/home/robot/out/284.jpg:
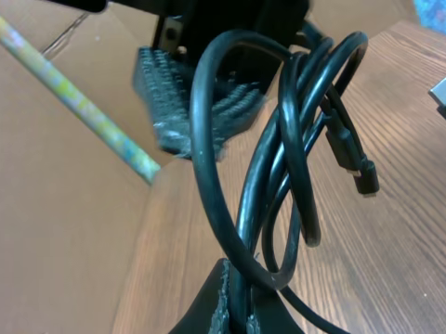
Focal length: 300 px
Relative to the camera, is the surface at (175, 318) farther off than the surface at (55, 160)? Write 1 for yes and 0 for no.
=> 0
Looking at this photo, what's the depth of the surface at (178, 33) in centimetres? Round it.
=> The depth of the surface at (178, 33) is 15 cm.
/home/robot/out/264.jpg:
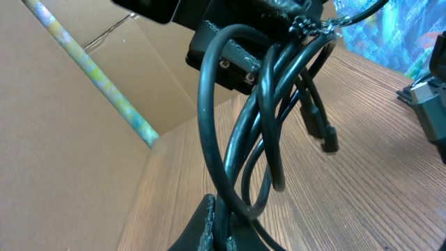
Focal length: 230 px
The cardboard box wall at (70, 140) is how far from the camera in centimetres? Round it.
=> In camera coordinates, the cardboard box wall at (70, 140) has a depth of 60 cm.
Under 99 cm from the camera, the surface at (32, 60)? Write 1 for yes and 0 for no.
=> 1
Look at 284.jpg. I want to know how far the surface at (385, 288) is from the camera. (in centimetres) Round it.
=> The surface at (385, 288) has a depth from the camera of 33 cm.
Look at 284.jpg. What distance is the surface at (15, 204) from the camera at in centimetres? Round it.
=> Along the camera's viewing axis, the surface at (15, 204) is 55 cm out.
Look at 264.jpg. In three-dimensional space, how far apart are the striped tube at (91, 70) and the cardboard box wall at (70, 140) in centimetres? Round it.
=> Between the striped tube at (91, 70) and the cardboard box wall at (70, 140), the distance is 32 cm.
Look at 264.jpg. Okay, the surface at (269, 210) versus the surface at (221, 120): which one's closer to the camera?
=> For the surface at (269, 210) versus the surface at (221, 120), closer to the camera is the surface at (269, 210).
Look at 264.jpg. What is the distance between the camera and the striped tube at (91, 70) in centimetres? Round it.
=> Looking through the camera, the striped tube at (91, 70) is about 80 cm away.
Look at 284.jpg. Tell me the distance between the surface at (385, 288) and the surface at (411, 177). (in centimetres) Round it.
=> The Euclidean distance from the surface at (385, 288) to the surface at (411, 177) measures 16 cm.
